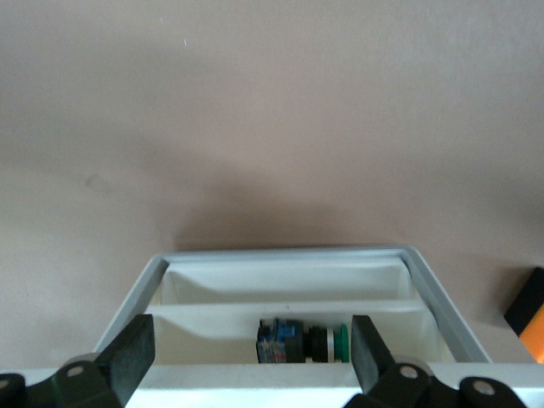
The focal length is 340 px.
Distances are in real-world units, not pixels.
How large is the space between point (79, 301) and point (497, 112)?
0.510m

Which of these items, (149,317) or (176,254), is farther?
(176,254)

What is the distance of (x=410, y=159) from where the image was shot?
0.318m

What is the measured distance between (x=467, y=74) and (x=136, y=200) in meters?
0.339

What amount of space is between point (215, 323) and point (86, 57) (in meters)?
0.268

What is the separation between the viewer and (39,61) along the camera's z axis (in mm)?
307

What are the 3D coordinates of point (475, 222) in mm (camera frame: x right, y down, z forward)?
(208, 19, 340)

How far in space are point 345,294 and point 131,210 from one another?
0.249m

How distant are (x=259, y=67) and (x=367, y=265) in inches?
8.61

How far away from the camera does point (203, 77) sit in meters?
0.301

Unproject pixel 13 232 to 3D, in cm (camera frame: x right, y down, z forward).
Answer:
(-30.3, 3.3, 39.0)

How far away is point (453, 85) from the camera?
288mm

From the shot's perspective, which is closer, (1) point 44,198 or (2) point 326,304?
(2) point 326,304

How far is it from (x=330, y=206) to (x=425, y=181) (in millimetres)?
95

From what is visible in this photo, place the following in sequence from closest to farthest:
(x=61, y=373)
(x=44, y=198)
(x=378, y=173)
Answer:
(x=61, y=373), (x=378, y=173), (x=44, y=198)

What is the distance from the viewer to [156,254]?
387 millimetres

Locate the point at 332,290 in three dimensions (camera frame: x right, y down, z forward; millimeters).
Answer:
(65, 93, 358)

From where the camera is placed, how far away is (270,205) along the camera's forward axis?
349 mm

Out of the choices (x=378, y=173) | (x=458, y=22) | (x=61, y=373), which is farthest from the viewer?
(x=378, y=173)

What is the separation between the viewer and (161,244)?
38.1 cm

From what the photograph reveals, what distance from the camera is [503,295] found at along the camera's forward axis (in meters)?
0.374

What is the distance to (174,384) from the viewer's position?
176 mm

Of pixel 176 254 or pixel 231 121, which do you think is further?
pixel 176 254
